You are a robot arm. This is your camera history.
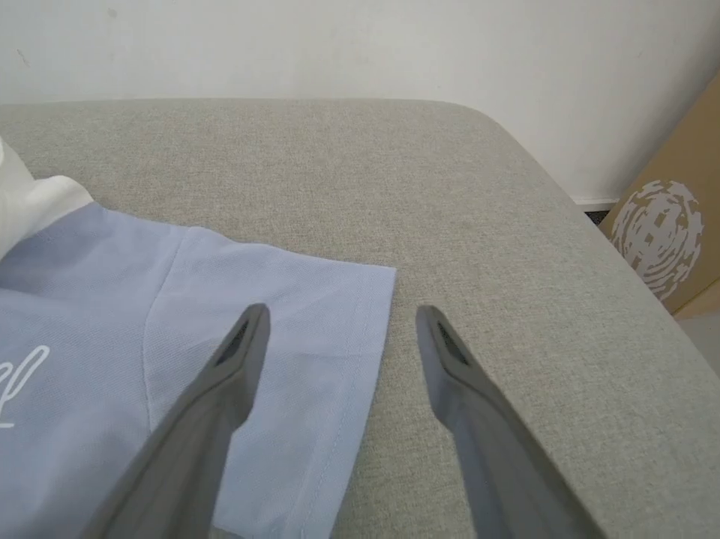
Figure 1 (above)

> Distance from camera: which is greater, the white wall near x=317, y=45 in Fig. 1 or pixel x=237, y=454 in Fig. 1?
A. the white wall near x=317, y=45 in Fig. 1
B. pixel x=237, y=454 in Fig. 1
A.
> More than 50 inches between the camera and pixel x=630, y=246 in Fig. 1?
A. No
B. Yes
A.
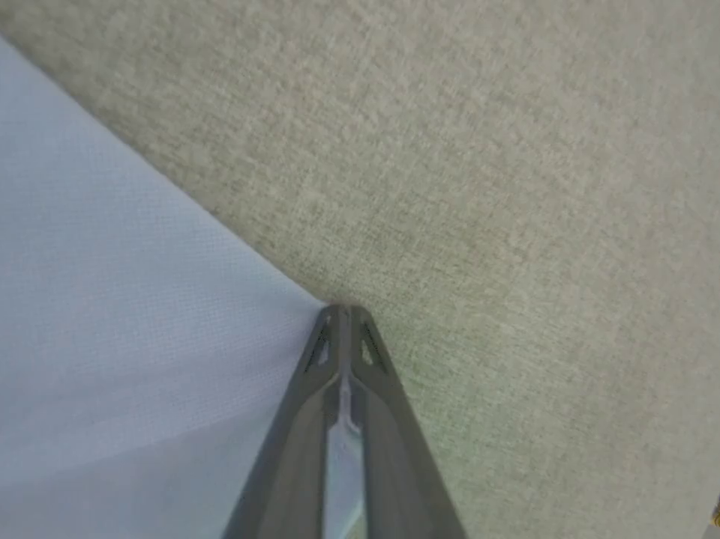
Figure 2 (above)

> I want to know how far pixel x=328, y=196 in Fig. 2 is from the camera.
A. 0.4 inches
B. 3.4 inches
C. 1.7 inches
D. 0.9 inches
B.
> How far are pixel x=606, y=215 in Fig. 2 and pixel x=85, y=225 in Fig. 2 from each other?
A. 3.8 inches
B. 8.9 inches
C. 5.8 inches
C.
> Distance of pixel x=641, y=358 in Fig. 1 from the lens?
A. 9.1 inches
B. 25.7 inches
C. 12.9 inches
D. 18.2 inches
A.
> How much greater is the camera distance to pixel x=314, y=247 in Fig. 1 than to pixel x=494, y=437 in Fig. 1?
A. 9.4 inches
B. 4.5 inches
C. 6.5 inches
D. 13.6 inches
C.
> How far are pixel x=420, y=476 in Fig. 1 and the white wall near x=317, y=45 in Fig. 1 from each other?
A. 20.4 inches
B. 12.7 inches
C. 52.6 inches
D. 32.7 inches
A.
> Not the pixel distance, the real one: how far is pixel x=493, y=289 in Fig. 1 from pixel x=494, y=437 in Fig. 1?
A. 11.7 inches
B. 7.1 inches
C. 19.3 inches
B.
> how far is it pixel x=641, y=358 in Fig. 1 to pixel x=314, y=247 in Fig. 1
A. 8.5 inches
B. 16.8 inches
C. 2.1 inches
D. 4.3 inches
A.
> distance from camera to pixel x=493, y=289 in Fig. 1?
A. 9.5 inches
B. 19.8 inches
A.
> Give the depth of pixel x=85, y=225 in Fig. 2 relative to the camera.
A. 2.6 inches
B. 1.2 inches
A.
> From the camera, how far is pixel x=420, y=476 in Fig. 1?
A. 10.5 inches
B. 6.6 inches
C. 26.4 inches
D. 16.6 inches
B.
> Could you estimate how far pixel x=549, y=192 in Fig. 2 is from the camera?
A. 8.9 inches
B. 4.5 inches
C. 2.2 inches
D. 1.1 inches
B.
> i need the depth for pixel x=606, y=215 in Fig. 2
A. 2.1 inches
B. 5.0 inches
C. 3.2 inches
B.
